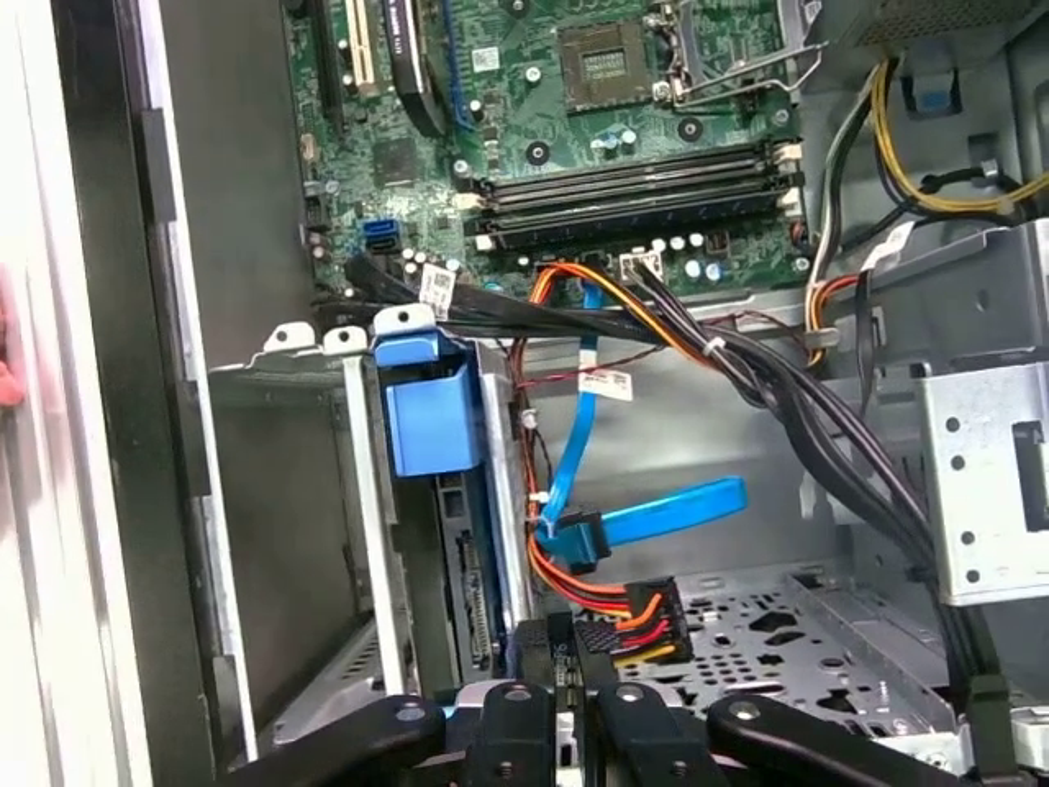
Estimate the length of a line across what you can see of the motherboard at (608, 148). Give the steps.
True span ≈ 24.1 cm
Edge pixels: (300, 148), (799, 148)
Span in the image = 799 - 300 = 499 px
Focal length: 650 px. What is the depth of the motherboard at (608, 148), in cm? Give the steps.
Distance from the camera = focal length · true span / span in the image = 650 · 24.1 / 499 = 31.4 cm
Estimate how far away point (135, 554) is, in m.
0.174
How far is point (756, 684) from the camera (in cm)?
22.9
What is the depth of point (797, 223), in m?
0.306
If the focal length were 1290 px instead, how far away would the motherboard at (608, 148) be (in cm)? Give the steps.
Distance from the camera = focal length · true span / span in the image = 1290 · 24.1 / 499 = 62.3 cm
